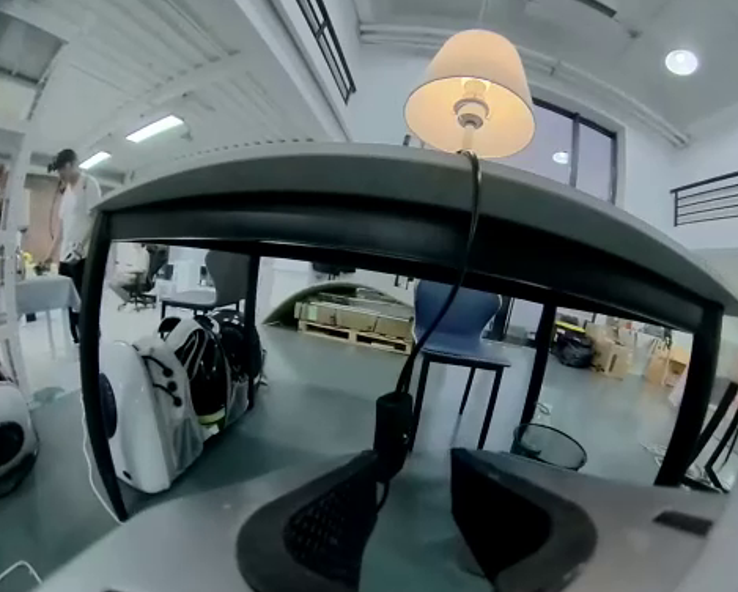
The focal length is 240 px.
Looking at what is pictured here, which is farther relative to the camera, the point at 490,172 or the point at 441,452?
the point at 441,452

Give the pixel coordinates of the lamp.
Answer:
[469,93]

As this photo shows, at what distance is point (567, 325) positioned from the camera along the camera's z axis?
2.888 metres

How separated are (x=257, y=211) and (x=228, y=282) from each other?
107.6 cm

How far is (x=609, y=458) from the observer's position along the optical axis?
2.162 ft

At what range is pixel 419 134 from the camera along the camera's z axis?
1.345 feet

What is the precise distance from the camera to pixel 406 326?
84.08 inches

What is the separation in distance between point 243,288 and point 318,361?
73.6 cm

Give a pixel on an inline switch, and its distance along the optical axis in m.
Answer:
(392, 425), 0.135 m

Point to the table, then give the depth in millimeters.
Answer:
[376,194], 172 millimeters

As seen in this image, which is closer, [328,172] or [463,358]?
[328,172]

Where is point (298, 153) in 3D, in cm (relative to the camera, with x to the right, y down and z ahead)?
(-5.3, -10.2, 16.4)

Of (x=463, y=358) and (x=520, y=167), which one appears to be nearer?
(x=463, y=358)

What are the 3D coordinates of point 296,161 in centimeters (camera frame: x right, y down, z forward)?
(-5.5, -9.9, 16.9)

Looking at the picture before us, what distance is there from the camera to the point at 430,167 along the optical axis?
0.144 meters

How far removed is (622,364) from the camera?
6.647ft

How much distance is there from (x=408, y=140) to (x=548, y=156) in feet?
7.650

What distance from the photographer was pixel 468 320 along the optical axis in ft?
3.647

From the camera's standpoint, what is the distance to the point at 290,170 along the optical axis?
0.580 ft

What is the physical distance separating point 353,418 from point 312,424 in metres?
0.191
